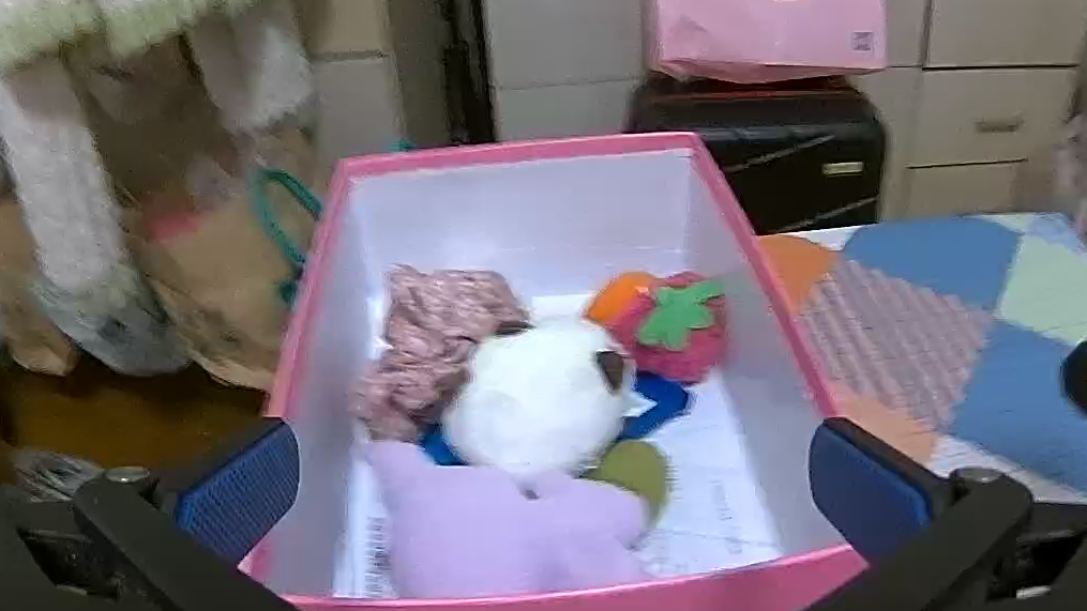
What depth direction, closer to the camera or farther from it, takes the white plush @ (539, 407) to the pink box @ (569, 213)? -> Farther
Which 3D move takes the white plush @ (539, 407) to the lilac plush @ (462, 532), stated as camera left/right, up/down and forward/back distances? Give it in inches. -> 1.1 in to the left, 1.7 in down, 1.2 in back
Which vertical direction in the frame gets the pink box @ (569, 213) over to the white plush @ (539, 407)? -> Down
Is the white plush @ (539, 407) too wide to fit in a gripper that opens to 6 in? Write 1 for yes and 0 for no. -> 0
